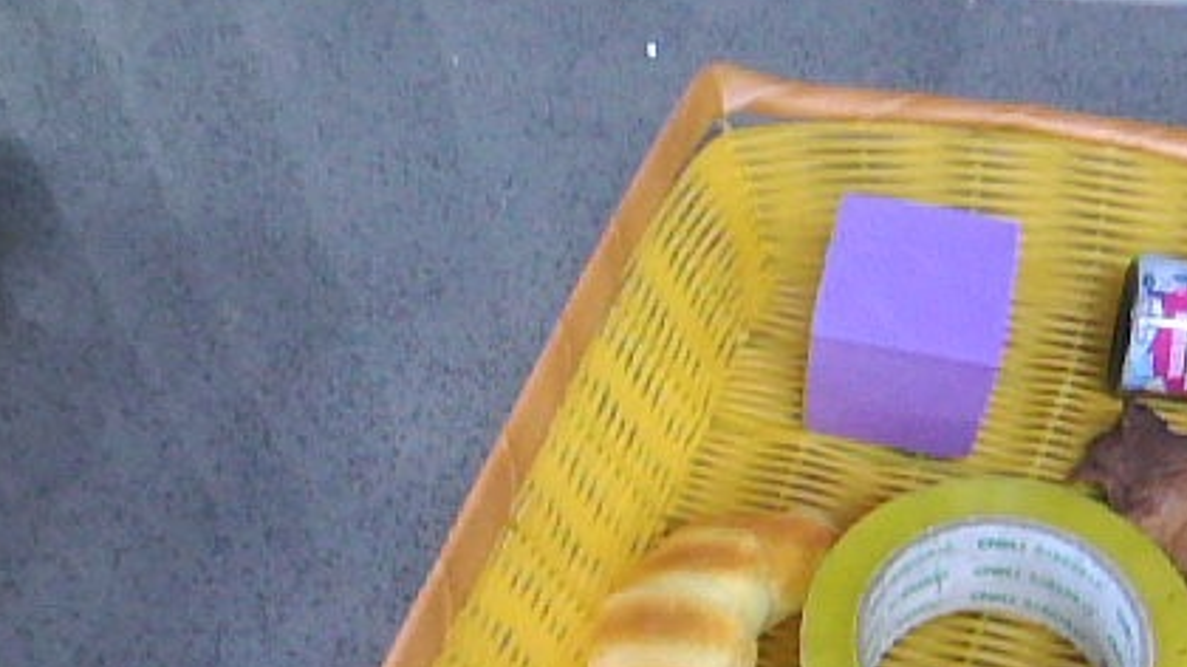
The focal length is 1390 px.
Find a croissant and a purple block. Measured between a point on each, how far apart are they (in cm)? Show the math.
Croissant: pixel (674, 654), depth ≈ 38.9 cm
Purple block: pixel (919, 278), depth ≈ 44.4 cm
Difference in the image plane ≈ 13.6 cm
Depth difference = 44.4 − 38.9 = 5.5 cm
Straight-line distance = √(difference in the image plane² + depth difference²) = √(13.6² + 5.5²) = 14.7 cm
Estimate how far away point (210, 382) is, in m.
0.515
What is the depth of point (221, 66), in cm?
62.1
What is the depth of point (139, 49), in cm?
62.8
